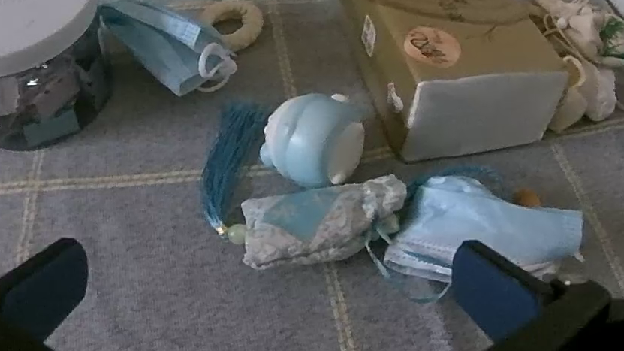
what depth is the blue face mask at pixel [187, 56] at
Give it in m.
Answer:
0.297 m.
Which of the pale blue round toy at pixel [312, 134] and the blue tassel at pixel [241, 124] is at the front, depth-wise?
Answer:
The pale blue round toy.
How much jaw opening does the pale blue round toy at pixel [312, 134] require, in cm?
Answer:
4.7 cm.
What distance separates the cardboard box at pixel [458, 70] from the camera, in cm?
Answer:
26.4 cm.
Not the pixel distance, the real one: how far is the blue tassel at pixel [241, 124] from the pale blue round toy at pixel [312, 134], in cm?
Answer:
6.8 cm.
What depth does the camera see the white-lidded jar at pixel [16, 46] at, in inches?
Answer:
10.0 in.
